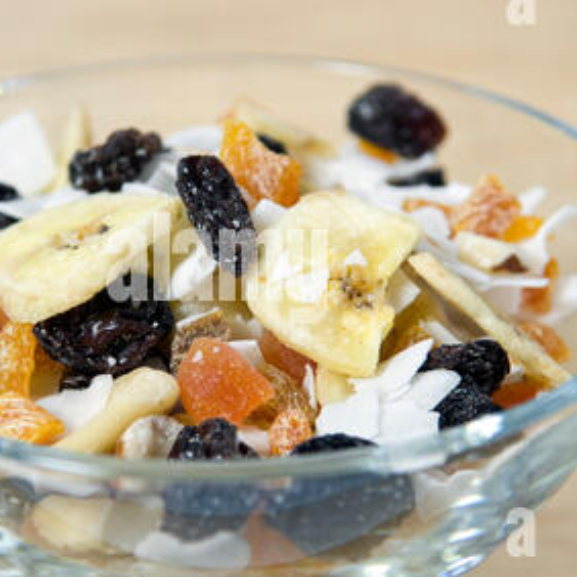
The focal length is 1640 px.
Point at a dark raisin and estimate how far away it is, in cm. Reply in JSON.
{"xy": [338, 502], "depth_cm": 20.6}
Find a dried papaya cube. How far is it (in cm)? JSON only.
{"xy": [219, 383], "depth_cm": 23.2}
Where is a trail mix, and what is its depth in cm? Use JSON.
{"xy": [217, 293], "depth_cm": 24.8}
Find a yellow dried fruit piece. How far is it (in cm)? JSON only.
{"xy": [11, 361], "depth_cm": 24.5}
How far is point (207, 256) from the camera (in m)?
0.244
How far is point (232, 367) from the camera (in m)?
0.233
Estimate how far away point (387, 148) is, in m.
0.321
